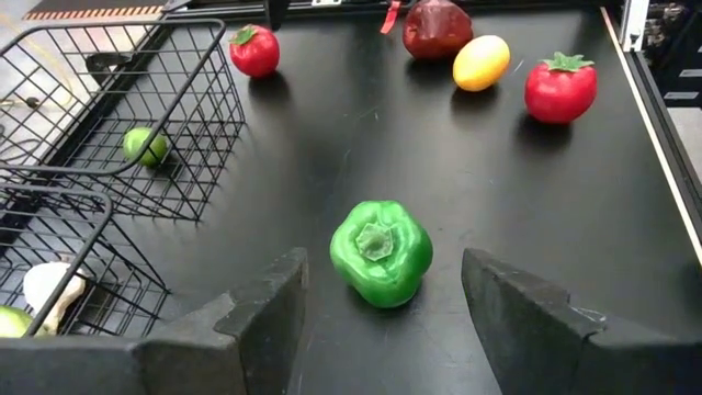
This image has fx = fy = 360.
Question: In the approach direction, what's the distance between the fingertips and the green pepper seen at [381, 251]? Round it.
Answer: Around 14 cm.

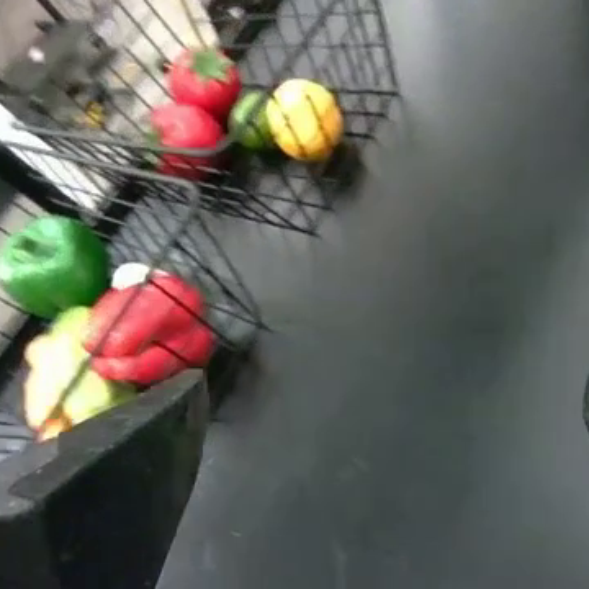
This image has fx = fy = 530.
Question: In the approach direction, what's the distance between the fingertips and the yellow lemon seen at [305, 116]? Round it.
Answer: Around 34 cm.

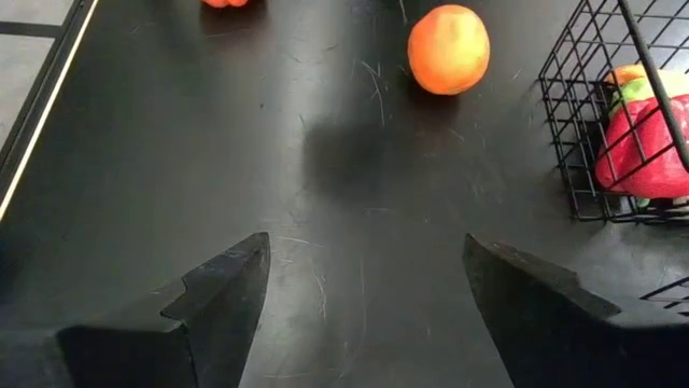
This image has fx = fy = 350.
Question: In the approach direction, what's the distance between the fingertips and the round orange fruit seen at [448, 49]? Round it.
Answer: Around 22 cm.

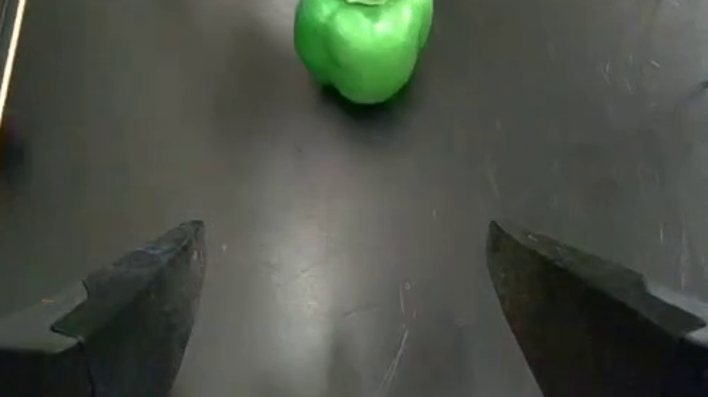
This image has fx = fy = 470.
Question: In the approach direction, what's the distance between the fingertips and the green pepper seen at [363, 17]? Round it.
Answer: Around 15 cm.

